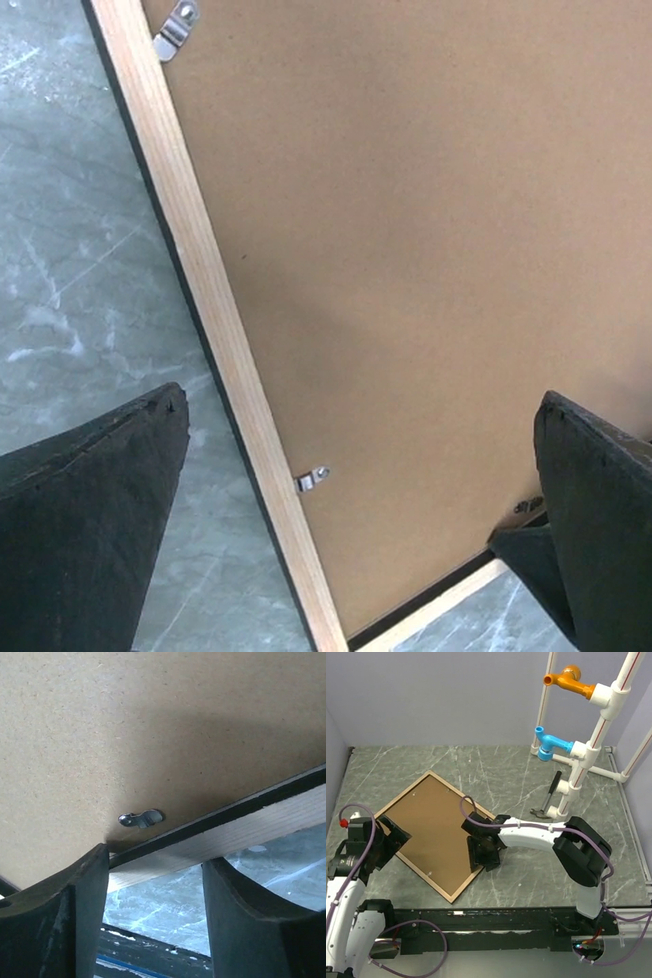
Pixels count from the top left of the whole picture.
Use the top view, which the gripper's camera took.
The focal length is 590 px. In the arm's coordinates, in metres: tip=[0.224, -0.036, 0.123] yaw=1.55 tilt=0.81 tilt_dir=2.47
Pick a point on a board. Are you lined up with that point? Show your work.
Board: at (450, 202)
Going straight down, the gripper lands at: (230, 312)
Error right in the picture ≈ 0.108 m
Error up in the picture ≈ 0.039 m
Picture right, in the arm's axes = (cos(yaw), sin(yaw)) = (cos(1.55), sin(1.55)) = (0.021, 1.000)
Picture up, in the arm's axes = (-sin(yaw), cos(yaw)) = (-1.000, 0.021)
Move = error right * picture right + error up * picture up = 0.108 * (0.021, 1.000) + 0.039 * (-1.000, 0.021) = (-0.037, 0.109) m
Goal = tip + move = (0.224, -0.036) + (-0.037, 0.109) = (0.187, 0.073) m
Distance to move = sqrt((-0.037)^2 + 0.109^2) = 0.115 m
Lined up (within 0.02 m)? 0.115 >= 0.02, so no
